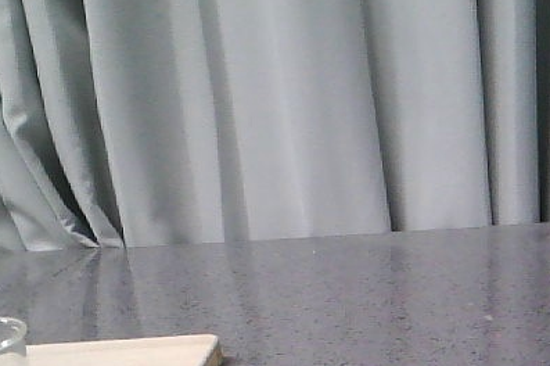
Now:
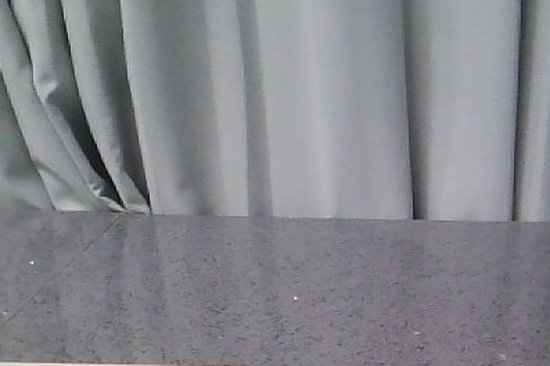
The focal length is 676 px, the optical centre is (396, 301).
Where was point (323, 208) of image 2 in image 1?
[300, 229]
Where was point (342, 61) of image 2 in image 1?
[309, 75]
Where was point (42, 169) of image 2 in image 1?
[14, 212]
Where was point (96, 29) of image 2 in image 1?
[65, 61]
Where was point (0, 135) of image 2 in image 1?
out of view
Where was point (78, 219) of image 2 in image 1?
[49, 257]
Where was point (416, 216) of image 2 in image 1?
[394, 229]
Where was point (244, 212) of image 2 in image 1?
[220, 239]
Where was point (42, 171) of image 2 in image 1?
[14, 213]
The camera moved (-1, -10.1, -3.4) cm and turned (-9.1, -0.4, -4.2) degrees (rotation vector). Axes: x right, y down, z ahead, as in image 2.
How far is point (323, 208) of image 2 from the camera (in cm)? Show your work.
Same point in image 1: (300, 229)
Lens distortion: small
Corrected for the turn = (300, 229) rotated by (9.1, 0.4, 4.2) degrees = (312, 111)
Shift in y = 111 - 208 = -97 px
Pixels from centre = 111 - 301 = -190 px
Depth = (focal length × move down - pixels from centre × move ahead) / shift = (676 × (-10.1) - (-190) × (-3.4)) / (-97) = (-6827.6 - 646) / (-97) = -7473.6 / (-97) = 77.0 cm
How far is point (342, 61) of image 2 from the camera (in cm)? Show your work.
Same point in image 1: (309, 75)
Lens distortion: small
Corrected for the turn = (309, 75) rotated by (9.1, 0.4, 4.2) degrees = (330, -58)
Shift in y = -58 - 61 = -119 px
Pixels from centre = -58 - 301 = -359 px
Depth = (focal length × move down - pixels from centre × move ahead) / shift = (676 × (-10.1) - (-359) × (-3.4)) / (-119) = (-6827.6 - 1220.6) / (-119) = -8048.2 / (-119) = 67.6 cm
